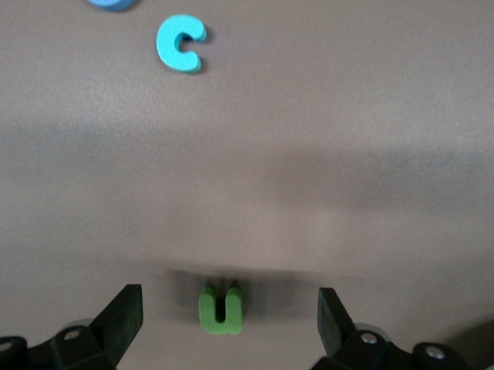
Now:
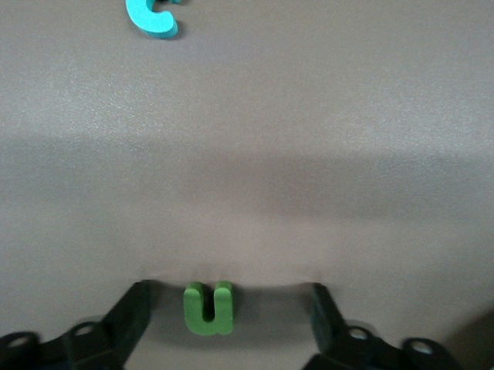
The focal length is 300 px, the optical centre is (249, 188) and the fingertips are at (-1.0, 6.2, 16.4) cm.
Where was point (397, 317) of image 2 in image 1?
[402, 316]
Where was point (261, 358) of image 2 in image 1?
[266, 355]
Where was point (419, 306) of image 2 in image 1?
[424, 305]
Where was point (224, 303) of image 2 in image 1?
[234, 308]
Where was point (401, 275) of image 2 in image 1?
[407, 272]
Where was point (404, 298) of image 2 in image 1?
[409, 297]
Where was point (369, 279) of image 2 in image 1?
[375, 275]
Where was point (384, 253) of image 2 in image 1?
[391, 249]
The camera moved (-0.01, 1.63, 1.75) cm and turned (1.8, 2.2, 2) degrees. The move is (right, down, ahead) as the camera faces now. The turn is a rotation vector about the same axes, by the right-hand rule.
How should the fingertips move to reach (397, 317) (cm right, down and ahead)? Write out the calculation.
Same point in image 1: (402, 316)
Lens distortion: small
With the camera's turn undone = (402, 316) rotated by (-1.8, -2.2, -2) degrees = (394, 320)
Parallax in x = 394 - 397 = -3 px, too small to triangulate
Depth by eye ≈ 14.9 cm
Right of the camera ≈ 7.5 cm
Down from the camera ≈ 6.5 cm
Offset = (right, down, depth) - fingertips = (7.5, 6.5, 14.9) - (-1.0, 6.2, 16.4) = (8.5, 0.3, -1.5) cm
Would closing now pinch that exact spot? no
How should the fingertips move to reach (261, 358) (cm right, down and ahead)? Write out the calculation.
Same point in image 1: (266, 355)
Lens distortion: small
With the camera's turn undone = (266, 355) rotated by (-1.8, -2.2, -2) degrees = (261, 367)
Parallax in y = 367 - 358 = 9 px, too small to triangulate
Depth by eye ≈ 15.4 cm
Right of the camera ≈ 0.6 cm
Down from the camera ≈ 8.9 cm
Offset = (right, down, depth) - fingertips = (0.6, 8.9, 15.4) - (-1.0, 6.2, 16.4) = (1.6, 2.7, -1.0) cm
Would closing now pinch that exact spot? no
